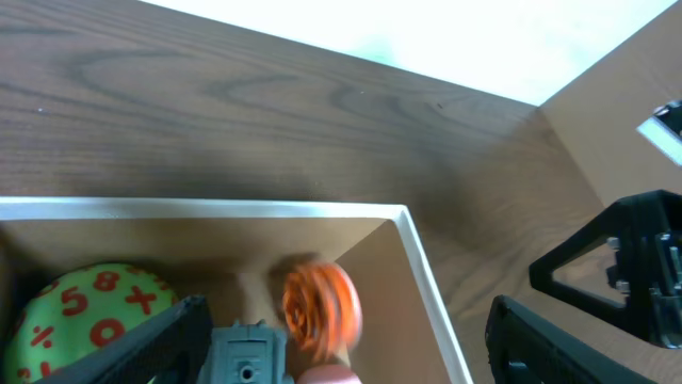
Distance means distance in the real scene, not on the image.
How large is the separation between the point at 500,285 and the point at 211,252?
31.5 cm

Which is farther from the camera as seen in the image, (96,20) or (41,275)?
(96,20)

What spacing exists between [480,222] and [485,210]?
0.027 meters

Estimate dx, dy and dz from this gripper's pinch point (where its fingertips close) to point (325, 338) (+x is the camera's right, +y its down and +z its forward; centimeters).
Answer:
(-1.0, 5.0, 10.3)

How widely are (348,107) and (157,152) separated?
8.63 inches

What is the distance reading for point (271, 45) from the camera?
390 mm

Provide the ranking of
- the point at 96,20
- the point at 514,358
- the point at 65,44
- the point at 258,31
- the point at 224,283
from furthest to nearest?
the point at 258,31
the point at 96,20
the point at 65,44
the point at 224,283
the point at 514,358

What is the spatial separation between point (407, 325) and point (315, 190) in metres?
0.155

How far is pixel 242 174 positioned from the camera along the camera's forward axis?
28.5 centimetres

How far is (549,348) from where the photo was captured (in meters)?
0.070

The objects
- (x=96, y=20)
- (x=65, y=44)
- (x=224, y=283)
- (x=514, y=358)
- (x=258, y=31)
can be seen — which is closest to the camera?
(x=514, y=358)

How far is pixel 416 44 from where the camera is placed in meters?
0.483

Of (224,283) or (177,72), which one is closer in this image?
(224,283)

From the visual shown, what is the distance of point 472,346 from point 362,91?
0.310 m

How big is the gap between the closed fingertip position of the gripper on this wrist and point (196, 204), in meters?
0.087

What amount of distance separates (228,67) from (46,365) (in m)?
0.284

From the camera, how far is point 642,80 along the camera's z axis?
23.76 inches

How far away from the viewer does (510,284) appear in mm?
387

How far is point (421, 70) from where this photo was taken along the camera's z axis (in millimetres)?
536

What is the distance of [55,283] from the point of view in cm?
14.3

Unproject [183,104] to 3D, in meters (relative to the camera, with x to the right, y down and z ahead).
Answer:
(-0.136, -0.075, 0.291)

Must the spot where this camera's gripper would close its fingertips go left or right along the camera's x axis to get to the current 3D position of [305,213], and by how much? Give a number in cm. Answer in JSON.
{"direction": "left", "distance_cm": 1.9}

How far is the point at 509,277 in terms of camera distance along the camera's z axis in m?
0.391

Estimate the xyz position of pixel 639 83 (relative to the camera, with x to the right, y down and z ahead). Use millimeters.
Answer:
(523, -192, 605)

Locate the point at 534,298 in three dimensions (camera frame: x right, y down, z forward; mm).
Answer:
(220, 122, 396)

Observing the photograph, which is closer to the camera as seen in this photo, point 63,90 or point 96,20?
point 63,90

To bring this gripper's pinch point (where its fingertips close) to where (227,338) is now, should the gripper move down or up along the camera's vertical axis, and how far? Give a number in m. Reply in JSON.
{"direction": "down", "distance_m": 0.031}
